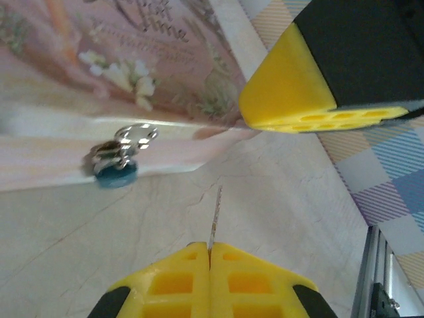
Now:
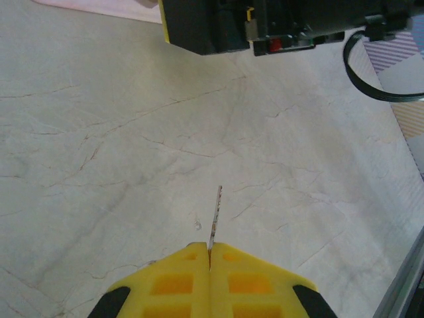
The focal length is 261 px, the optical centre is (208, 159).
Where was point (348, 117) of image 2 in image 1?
[280, 166]
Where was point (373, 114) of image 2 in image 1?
[303, 151]
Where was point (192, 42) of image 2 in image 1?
moved
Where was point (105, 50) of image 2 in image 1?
out of view
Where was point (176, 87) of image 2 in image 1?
[57, 218]
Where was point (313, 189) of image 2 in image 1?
hidden
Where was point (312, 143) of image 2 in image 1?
[245, 215]
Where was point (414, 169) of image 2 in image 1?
[346, 195]
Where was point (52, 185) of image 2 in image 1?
out of view
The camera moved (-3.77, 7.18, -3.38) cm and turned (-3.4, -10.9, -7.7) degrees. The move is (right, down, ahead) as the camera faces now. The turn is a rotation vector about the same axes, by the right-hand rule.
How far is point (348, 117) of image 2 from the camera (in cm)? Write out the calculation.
Same point in image 1: (280, 166)
Lens distortion: small
With the camera's turn undone = (280, 166) rotated by (3.4, 10.9, 7.7) degrees = (336, 164)
Disparity in y = 164 − 117 = 47 px
Pixels from centre = 164 − 159 = 5 px
Depth = (focal length × move down − pixels from centre × move ahead) / disparity = (261 × 7.18 − 5 × (-3.38)) / 47 = (1873.98 − (-16.9)) / 47 = 1890.88 / 47 = 40.2 cm
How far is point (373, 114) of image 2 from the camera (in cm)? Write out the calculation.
Same point in image 1: (303, 151)
Lens distortion: small
With the camera's turn undone = (303, 151) rotated by (3.4, 10.9, 7.7) degrees = (366, 152)
Disparity in y = 152 − 114 = 38 px
Pixels from centre = 152 − 159 = -7 px
Depth = (focal length × move down − pixels from centre × move ahead) / disparity = (261 × 7.18 − (-7) × (-3.38)) / 38 = (1873.98 − 23.66) / 38 = 1850.32 / 38 = 48.7 cm
